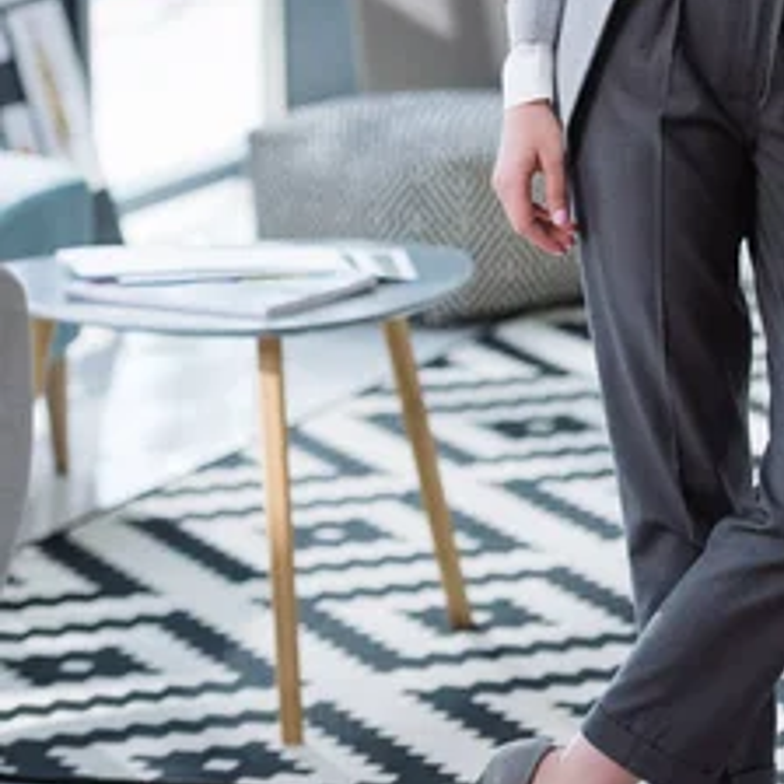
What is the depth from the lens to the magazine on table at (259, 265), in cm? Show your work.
Edge pixels: (64, 268), (413, 263)
True span across the view ≈ 38.3 cm
Span in pixels = √((413 - 64)² + (268 - 263)²) = 349 px
Focal length ≈ 5120 px
Depth = focal length × true span / span in pixels = 5120 × 38.3 / 349 = 561.9 cm
